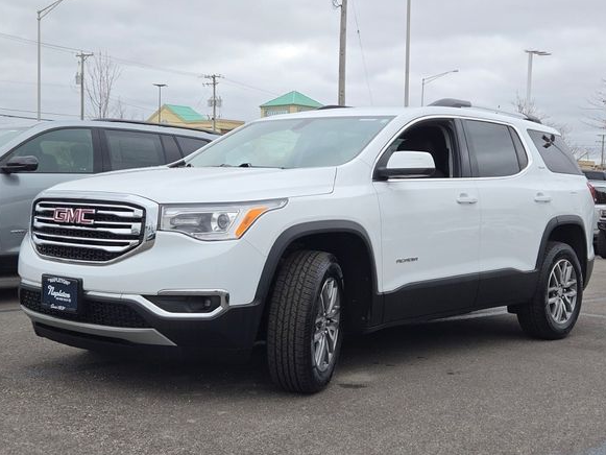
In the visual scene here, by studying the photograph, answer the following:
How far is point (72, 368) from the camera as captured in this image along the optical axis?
5.12 meters

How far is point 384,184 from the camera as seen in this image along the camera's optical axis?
5090 mm

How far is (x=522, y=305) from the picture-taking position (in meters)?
6.52

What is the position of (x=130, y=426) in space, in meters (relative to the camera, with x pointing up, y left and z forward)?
(-0.99, 0.86, 4.02)

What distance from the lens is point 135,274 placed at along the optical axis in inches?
165

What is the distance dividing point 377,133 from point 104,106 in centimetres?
3866

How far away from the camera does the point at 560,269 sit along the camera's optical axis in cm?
666

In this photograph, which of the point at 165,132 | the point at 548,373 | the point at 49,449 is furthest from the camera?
the point at 165,132

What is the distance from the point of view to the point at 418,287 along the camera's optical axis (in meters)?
5.29

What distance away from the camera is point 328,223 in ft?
15.2

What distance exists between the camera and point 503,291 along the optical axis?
19.9ft

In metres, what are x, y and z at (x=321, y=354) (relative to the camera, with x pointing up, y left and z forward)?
(-0.74, -0.11, 4.70)

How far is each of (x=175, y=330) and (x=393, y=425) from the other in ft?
4.05

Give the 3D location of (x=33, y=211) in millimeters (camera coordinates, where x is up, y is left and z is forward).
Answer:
(97, 1623, 4852)

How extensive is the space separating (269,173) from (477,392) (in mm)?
1808

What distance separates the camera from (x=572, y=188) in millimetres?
6916

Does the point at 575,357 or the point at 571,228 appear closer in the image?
the point at 575,357

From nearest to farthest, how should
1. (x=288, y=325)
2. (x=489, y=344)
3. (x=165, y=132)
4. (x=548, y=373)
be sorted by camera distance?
1. (x=288, y=325)
2. (x=548, y=373)
3. (x=489, y=344)
4. (x=165, y=132)

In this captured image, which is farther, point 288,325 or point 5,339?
point 5,339

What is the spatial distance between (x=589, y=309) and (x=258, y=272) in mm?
5248

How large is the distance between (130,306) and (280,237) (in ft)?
2.86

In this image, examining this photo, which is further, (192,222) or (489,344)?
(489,344)

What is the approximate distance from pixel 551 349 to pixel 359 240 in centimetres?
229
